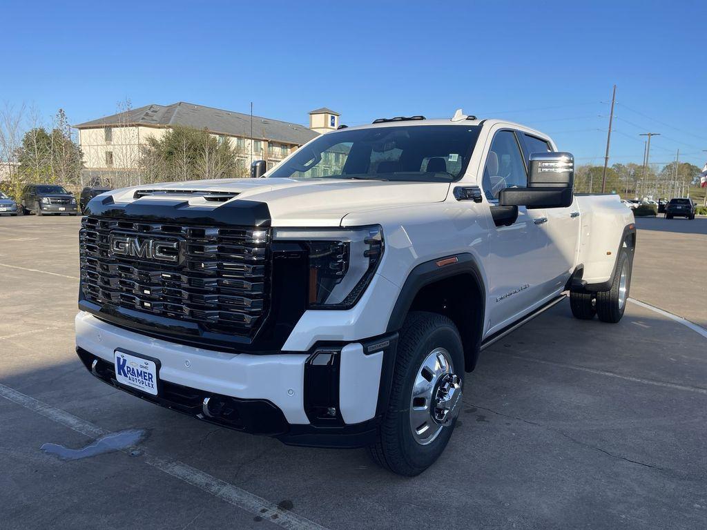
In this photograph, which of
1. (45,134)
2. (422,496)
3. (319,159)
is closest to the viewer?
(422,496)

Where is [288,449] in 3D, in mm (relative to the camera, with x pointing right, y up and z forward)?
(-386, -1094, 3309)

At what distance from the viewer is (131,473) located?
9.80 feet

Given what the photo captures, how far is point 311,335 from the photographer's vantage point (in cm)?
230

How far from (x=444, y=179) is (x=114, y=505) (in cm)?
256

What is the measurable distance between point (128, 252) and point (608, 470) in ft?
9.15

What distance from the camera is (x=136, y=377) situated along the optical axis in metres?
2.76

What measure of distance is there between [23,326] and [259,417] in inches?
187

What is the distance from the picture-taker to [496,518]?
8.50 feet

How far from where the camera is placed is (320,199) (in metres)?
2.58

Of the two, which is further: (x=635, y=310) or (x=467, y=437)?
(x=635, y=310)

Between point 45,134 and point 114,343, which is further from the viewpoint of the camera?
point 45,134

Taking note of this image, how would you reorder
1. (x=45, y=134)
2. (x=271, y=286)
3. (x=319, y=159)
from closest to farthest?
(x=271, y=286) < (x=319, y=159) < (x=45, y=134)

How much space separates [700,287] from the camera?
9203mm

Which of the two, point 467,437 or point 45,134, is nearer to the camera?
point 467,437

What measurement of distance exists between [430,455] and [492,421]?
88 cm

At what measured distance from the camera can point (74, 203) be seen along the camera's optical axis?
27891 mm

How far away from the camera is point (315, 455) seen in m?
3.23

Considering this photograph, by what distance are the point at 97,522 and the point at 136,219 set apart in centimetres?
141

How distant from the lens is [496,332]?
12.6ft

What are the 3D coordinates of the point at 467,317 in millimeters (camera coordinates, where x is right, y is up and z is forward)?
(682, -313, 3355)

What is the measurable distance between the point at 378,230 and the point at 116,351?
149 centimetres

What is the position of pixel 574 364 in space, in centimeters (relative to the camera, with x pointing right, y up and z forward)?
(195, -87, 493)
